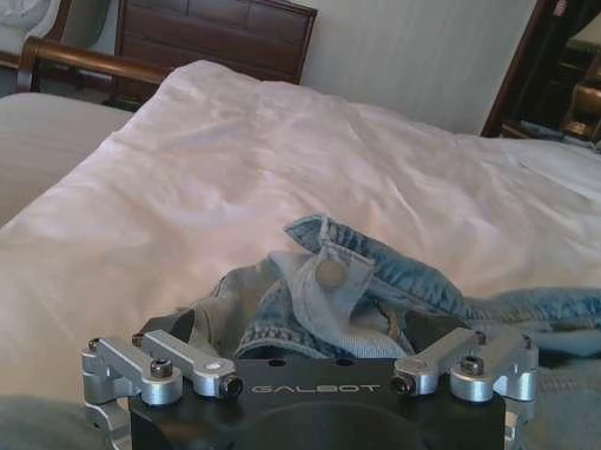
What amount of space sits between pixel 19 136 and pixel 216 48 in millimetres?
1973

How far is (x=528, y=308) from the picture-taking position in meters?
0.451

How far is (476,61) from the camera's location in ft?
11.338

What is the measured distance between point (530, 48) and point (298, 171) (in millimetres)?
3264

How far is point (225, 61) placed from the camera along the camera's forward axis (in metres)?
2.822

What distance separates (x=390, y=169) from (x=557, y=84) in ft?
10.342

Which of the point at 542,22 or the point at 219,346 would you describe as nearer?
the point at 219,346

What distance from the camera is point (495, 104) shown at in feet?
11.638

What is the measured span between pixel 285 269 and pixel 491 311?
0.195 metres

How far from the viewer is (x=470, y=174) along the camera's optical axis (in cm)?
107.7

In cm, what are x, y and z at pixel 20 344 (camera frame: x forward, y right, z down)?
(26.4, -16.4, 7.0)

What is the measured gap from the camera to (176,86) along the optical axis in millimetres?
1046

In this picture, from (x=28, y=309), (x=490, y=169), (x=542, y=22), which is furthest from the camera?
(x=542, y=22)

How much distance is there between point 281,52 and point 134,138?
2.357 m

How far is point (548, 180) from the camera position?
4.007 feet

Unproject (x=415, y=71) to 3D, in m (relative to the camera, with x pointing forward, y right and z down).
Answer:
(3.442, 0.845, -1.138)

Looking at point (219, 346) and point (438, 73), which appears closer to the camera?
point (219, 346)

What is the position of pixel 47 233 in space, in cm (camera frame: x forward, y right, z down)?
(38.2, -21.4, 0.7)

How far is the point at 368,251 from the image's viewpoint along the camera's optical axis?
0.298 meters

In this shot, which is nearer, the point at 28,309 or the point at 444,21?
the point at 28,309

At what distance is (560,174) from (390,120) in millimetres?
474

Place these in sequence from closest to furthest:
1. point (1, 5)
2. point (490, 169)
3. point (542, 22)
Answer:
1. point (490, 169)
2. point (1, 5)
3. point (542, 22)

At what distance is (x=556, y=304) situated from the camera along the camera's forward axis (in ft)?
1.500
